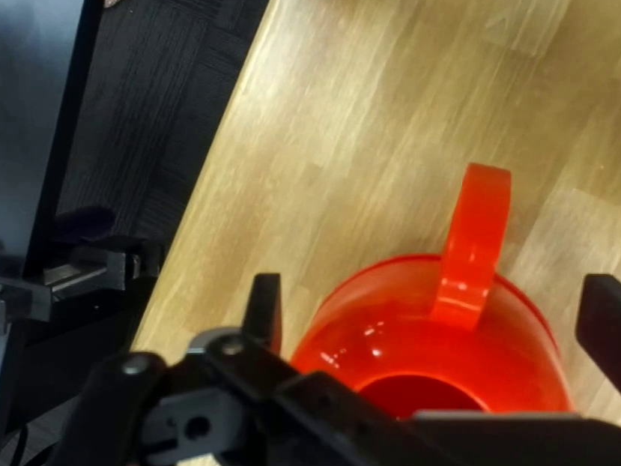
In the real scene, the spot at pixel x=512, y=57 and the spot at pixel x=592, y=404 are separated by 148 mm, point to point.
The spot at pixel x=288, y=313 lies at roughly 257 mm from the camera.
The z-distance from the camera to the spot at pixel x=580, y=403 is 227 mm.
